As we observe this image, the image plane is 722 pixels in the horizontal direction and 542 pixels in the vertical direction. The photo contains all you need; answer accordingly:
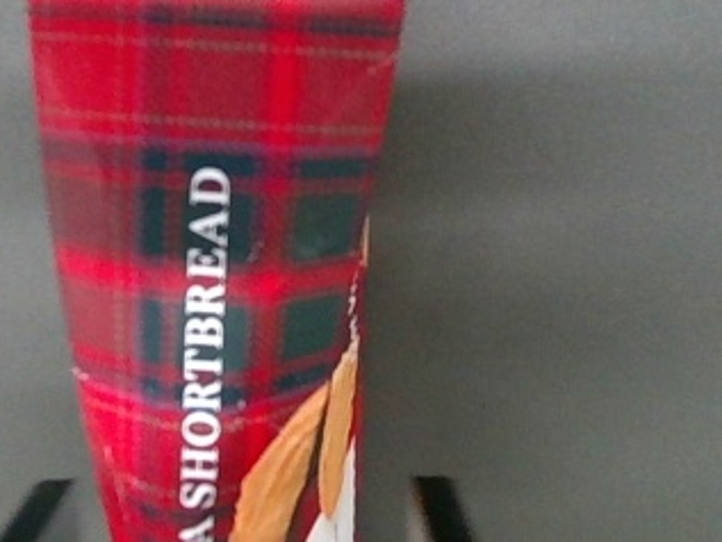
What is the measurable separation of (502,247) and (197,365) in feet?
0.409

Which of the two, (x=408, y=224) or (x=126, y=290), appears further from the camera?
(x=408, y=224)

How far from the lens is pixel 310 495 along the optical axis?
13.3 centimetres

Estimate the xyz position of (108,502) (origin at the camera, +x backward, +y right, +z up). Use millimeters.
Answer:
(-118, -34, -31)

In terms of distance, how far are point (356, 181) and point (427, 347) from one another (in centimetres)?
12.6

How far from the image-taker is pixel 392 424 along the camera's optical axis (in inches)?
9.24

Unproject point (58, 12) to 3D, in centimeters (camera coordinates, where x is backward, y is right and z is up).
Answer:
(-9.4, -3.3, 2.8)

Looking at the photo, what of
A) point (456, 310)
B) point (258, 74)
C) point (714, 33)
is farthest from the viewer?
point (456, 310)

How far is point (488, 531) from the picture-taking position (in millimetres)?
250

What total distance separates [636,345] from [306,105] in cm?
15.7

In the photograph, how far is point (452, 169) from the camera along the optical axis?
208mm

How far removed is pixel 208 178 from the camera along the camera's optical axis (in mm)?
97

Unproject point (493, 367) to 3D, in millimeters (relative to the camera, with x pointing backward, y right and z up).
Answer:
(-229, 33, -24)

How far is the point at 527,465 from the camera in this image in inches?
9.53

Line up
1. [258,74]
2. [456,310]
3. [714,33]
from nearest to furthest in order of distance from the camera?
[258,74] → [714,33] → [456,310]

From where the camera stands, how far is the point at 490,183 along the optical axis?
21.0cm

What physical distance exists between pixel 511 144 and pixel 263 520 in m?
0.119

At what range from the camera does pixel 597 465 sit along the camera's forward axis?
24.3 cm

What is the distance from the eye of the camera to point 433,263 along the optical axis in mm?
217

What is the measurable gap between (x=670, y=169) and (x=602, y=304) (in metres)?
0.037

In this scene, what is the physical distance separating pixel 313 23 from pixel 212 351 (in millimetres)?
40

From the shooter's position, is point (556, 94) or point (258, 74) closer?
point (258, 74)

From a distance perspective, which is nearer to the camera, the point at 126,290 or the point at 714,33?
the point at 126,290
